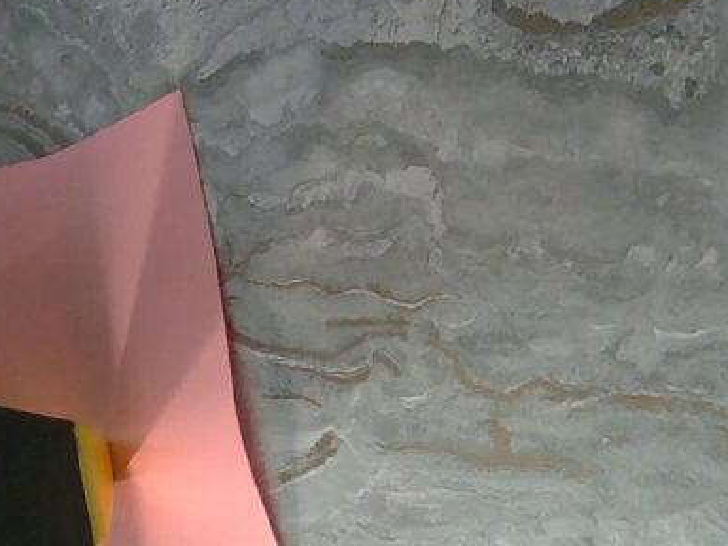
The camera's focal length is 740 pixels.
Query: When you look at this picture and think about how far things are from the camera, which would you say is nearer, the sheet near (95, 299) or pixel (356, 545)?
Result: Pixel (356, 545), I think.
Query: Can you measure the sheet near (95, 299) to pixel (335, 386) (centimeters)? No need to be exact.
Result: Looks like 9 centimeters.
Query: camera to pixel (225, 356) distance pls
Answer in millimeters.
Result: The depth is 198 millimeters.
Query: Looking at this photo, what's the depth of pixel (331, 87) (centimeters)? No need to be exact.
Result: Roughly 17 centimeters from the viewpoint.
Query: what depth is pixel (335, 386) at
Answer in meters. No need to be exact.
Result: Somewhere near 0.18 meters.
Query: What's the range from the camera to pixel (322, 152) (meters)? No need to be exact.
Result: Pixel (322, 152) sits about 0.18 meters away.
